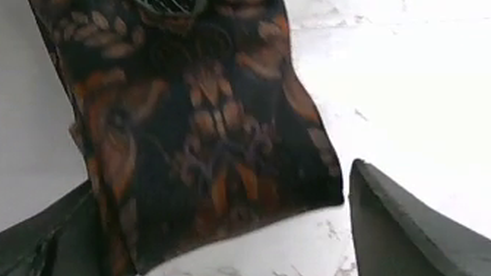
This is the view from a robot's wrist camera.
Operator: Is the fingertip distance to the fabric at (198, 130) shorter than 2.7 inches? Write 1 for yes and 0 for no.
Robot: 1
